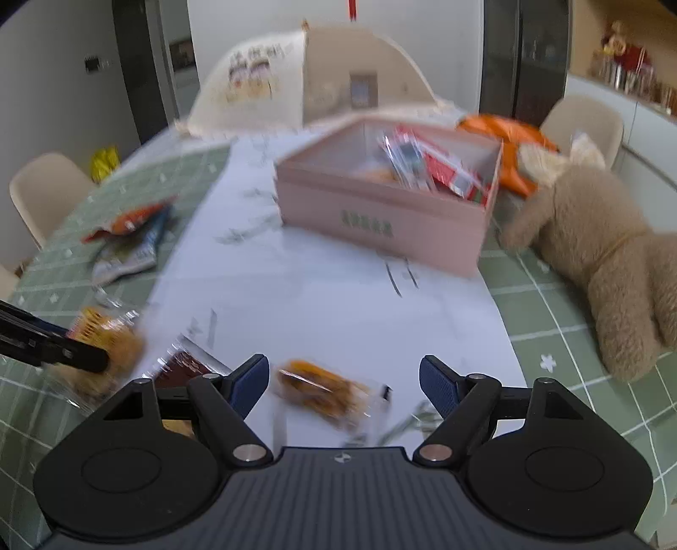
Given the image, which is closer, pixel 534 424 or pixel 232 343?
pixel 534 424

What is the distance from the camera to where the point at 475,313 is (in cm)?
22.7

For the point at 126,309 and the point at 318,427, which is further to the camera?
the point at 126,309

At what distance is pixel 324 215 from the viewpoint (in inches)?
11.43

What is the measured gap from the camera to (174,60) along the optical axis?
2804mm

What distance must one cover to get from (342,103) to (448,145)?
0.42 metres

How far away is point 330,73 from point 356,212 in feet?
1.87

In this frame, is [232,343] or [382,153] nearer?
[232,343]

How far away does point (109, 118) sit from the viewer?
76.67 inches

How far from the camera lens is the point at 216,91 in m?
0.61

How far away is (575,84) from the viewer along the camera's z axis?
0.83 m

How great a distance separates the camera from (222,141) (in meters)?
0.59

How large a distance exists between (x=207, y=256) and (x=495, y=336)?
0.27 m

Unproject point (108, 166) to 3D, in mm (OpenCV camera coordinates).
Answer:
(-1840, -941, 1843)

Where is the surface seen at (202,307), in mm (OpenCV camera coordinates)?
(-118, 18, 246)

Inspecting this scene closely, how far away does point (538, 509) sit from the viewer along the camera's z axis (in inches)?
1.41

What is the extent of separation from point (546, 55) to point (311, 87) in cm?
143.4
